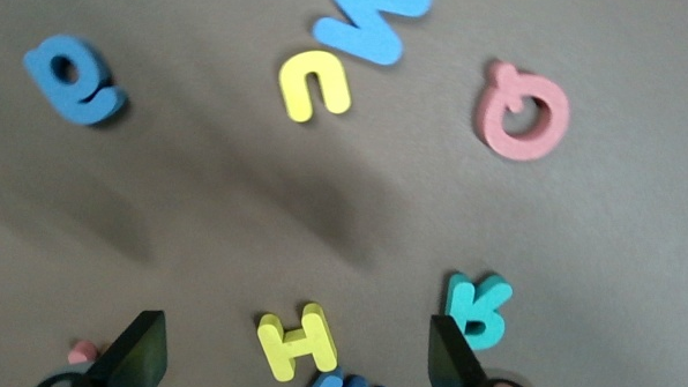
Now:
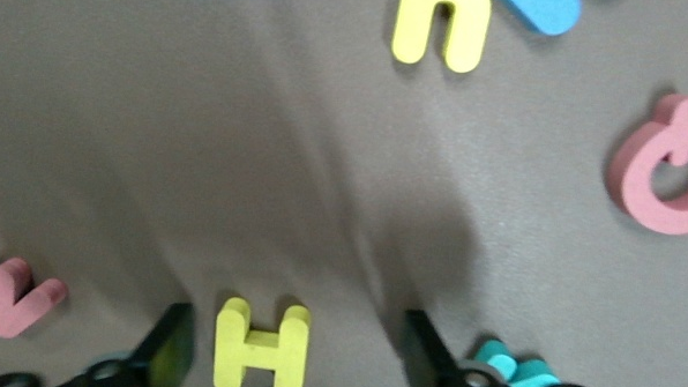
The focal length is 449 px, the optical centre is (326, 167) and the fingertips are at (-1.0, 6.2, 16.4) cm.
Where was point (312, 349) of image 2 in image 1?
[332, 328]
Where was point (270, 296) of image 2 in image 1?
[289, 304]
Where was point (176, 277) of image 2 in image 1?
[217, 316]
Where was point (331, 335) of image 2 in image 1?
[342, 314]
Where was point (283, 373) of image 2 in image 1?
[318, 353]
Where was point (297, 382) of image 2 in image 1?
[331, 356]
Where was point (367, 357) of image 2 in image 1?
[373, 319]
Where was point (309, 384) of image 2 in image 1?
[342, 353]
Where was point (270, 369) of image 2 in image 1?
[308, 353]
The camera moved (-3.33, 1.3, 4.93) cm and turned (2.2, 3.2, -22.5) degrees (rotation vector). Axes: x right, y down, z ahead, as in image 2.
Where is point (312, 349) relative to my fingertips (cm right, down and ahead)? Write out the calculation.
In image 1: (332, 328)
Lens distortion: small
Without the rotation = (332, 328) rotated by (-2.2, -3.2, 22.5) degrees = (241, 333)
Shift in x = 241 - 312 = -71 px
Pixels from centre = 241 - 326 = -85 px
Depth = (focal length · move right - pixels from centre · move ahead) / shift = (449 · (-3.33) - (-85) · 4.93) / (-71) = (-1495.17 - (-419.05)) / (-71) = -1076.12 / (-71) = 15.2 cm
Right of the camera = (x - centre x) · depth / focal length = (312 - 326) · 15.2 / 449 = -0.5 cm
Down from the camera = (y - centre y) · depth / focal length = (349 - 167) · 15.2 / 449 = 6.2 cm
From the fingertips = (right, down, depth) - fingertips = (-0.5, 6.2, 15.2) - (-1.0, 6.2, 16.4) = (0.5, 0.0, -1.2) cm
Between the fingers? yes
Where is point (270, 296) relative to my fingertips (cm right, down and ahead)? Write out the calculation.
In image 1: (289, 304)
Lens distortion: small
Without the rotation = (289, 304) rotated by (-2.2, -3.2, 22.5) degrees = (209, 294)
Shift in x = 209 - 270 = -61 px
Pixels from centre = 209 - 326 = -117 px
Depth = (focal length · move right - pixels from centre · move ahead) / shift = (449 · (-3.33) - (-117) · 4.93) / (-61) = (-1495.17 - (-576.81)) / (-61) = -918.36 / (-61) = 15.1 cm
Right of the camera = (x - centre x) · depth / focal length = (270 - 326) · 15.1 / 449 = -1.9 cm
Down from the camera = (y - centre y) · depth / focal length = (296 - 167) · 15.1 / 449 = 4.3 cm
From the fingertips = (right, down, depth) - fingertips = (-1.9, 4.3, 15.1) - (-1.0, 6.2, 16.4) = (-0.9, -1.9, -1.3) cm
Between the fingers? no
